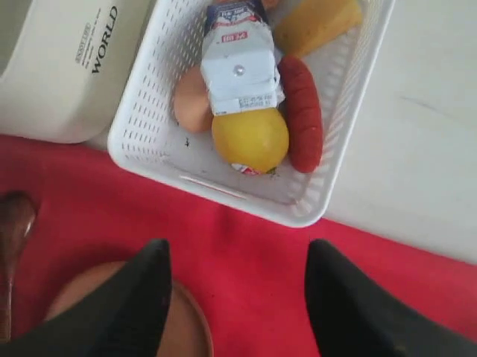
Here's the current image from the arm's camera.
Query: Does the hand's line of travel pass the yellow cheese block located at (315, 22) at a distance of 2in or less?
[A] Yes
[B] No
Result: [B]
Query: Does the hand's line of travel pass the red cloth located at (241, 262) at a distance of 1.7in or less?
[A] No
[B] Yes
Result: [A]
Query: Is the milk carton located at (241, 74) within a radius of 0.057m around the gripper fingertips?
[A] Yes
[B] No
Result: [B]
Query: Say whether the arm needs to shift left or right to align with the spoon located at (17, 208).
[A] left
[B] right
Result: [A]
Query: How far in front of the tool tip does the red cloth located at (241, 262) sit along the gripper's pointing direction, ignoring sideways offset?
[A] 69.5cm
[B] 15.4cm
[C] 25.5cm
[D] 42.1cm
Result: [B]
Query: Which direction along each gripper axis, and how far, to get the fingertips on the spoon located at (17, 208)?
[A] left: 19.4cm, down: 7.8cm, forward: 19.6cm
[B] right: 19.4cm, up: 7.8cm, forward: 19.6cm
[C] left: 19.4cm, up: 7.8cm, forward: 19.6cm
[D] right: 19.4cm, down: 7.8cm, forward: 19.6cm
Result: [A]
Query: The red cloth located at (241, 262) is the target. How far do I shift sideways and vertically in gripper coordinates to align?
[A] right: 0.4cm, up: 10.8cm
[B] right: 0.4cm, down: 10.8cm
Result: [B]
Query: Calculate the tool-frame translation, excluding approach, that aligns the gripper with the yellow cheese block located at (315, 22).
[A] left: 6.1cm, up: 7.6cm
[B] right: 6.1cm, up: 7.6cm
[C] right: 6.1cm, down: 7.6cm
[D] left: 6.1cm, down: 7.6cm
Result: [B]
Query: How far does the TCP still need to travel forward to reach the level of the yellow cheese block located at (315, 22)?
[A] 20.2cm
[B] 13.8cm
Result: [A]
